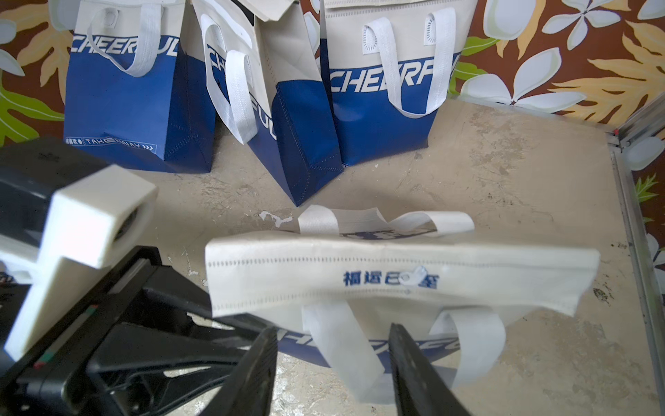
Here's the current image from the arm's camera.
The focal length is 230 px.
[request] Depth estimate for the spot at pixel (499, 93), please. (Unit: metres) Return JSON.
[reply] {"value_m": 0.528}
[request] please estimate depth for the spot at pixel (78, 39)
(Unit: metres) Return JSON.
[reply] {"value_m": 0.387}
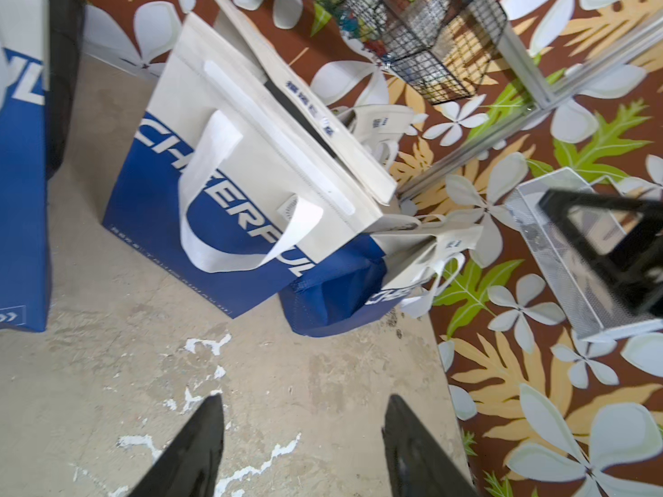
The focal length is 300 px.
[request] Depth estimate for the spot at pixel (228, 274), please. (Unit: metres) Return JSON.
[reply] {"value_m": 0.336}
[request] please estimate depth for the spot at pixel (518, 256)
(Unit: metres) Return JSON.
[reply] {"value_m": 0.717}
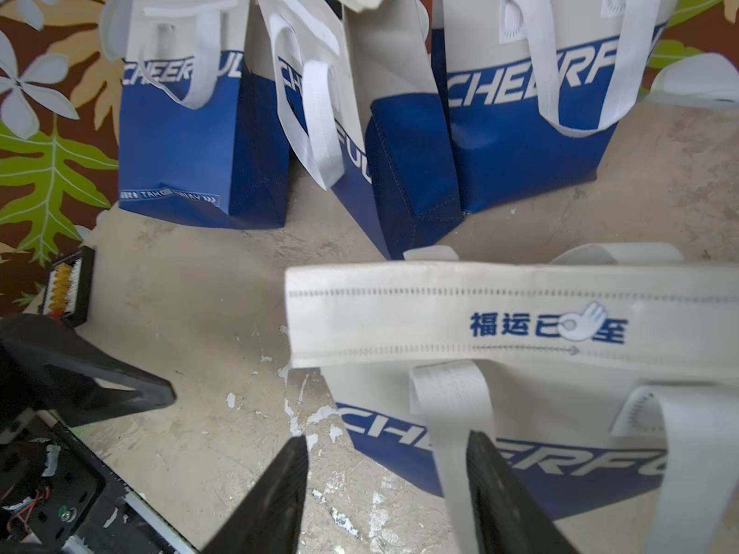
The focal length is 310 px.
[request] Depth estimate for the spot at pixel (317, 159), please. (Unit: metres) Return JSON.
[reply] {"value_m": 0.280}
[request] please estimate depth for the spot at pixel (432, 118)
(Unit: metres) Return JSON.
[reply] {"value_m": 0.266}
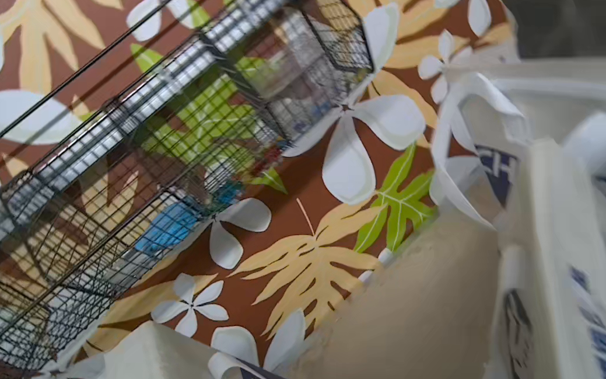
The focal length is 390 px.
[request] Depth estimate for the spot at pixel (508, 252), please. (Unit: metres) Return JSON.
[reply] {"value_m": 0.190}
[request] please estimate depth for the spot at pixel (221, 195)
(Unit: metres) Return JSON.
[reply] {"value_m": 0.404}
